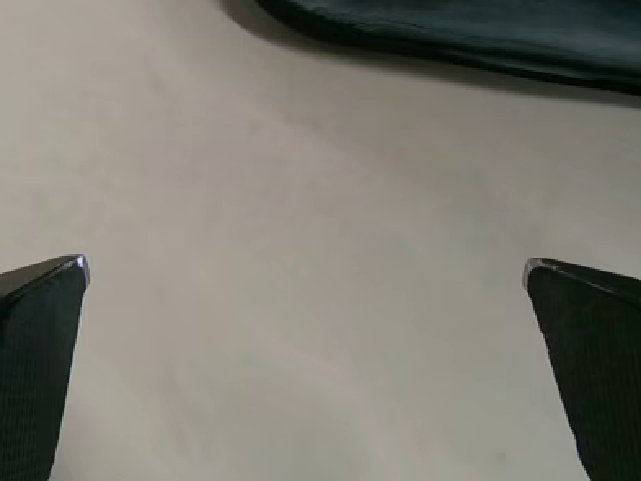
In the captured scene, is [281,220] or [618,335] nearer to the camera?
[618,335]

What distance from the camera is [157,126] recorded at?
0.215 metres

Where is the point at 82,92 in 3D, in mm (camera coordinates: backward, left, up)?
(-216, 84, 52)

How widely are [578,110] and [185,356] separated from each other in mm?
177

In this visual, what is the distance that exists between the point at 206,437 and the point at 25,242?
0.078 m

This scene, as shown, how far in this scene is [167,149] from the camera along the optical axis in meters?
0.211

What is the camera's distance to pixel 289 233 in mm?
203

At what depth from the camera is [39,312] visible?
7.9 cm

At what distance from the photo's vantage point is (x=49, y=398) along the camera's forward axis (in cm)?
8.2

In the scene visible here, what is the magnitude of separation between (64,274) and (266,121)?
0.145m

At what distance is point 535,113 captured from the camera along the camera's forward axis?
25.0cm

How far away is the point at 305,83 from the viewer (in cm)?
23.8

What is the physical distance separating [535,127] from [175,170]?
0.134 meters

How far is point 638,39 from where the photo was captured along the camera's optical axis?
246 mm

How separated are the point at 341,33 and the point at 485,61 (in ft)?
0.180

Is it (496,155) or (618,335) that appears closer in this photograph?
(618,335)

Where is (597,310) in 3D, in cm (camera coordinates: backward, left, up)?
(-8.8, -3.6, -0.9)

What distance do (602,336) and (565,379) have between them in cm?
1.2

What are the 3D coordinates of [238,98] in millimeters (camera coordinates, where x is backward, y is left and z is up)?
(-229, 30, 51)

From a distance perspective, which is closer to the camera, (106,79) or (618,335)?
(618,335)

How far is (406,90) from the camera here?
9.63 inches
